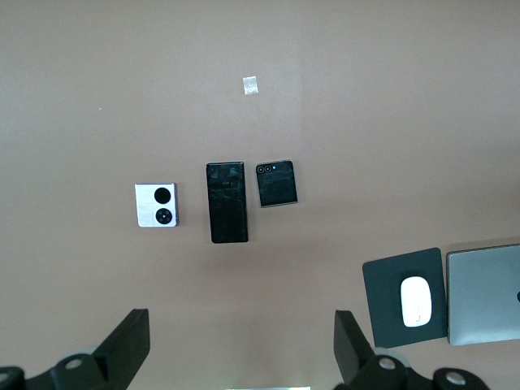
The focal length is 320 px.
Operator: Is the black flip phone seen at (224, 176) located at the right of the gripper, in this picture?
Options: Yes | No
Robot: No
Operator: Advance the TCP 7 in along its approach direction: would it remain short of the black flip phone seen at (224, 176)?
Options: No | Yes
Robot: Yes
Operator: I'd like to know the vertical offset, gripper frame, from my fingers' line to the black flip phone seen at (224, 176).
Options: 2.6 in down | 2.6 in up
Robot: 2.6 in up
